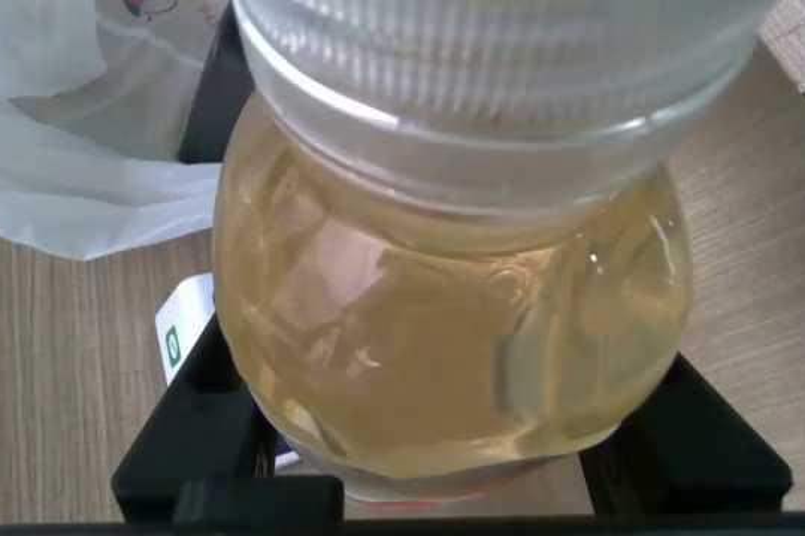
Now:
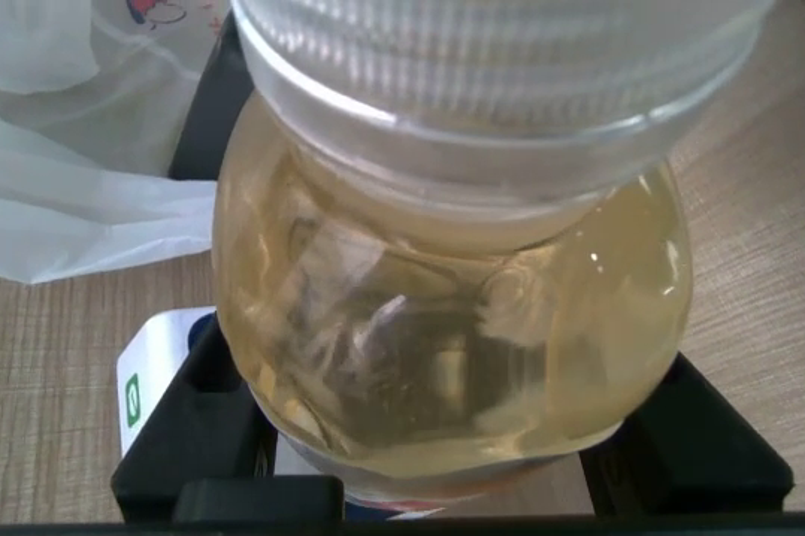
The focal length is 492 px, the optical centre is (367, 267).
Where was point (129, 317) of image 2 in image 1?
[159, 282]
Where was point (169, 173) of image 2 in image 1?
[179, 157]
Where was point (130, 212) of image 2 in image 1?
[152, 195]
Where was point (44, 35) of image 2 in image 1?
[57, 40]
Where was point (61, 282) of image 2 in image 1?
[104, 257]
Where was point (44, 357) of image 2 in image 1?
[97, 318]
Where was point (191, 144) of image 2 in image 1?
[198, 130]
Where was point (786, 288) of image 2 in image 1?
[726, 223]
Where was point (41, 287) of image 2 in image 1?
[88, 262]
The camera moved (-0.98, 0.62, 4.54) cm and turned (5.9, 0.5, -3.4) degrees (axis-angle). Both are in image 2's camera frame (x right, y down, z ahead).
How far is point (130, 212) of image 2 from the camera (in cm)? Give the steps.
In image 1: (152, 195)
Lens distortion: small
With the camera's turn undone = (152, 195) rotated by (-5.9, -0.5, 3.4) degrees = (152, 233)
Shift in x = 152 - 130 = 22 px
Pixels from centre = 152 - 367 = -215 px
Depth = (focal length × move right - pixels from centre × move ahead) / shift = (492 × (-0.98) - (-215) × 4.54) / 22 = (-482.16 - (-976.1)) / 22 = 493.94 / 22 = 22.5 cm
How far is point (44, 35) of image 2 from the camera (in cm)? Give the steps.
In image 1: (57, 40)
Lens distortion: small
With the camera's turn undone = (57, 40) rotated by (-5.9, -0.5, 3.4) degrees = (76, 81)
Shift in y = 81 - 35 = 46 px
Pixels from centre = 81 - 267 = -186 px
Depth = (focal length × move down - pixels from centre × move ahead) / shift = (492 × 0.62 - (-186) × 4.54) / 46 = (305.04 - (-844.44)) / 46 = 1149.48 / 46 = 25.0 cm
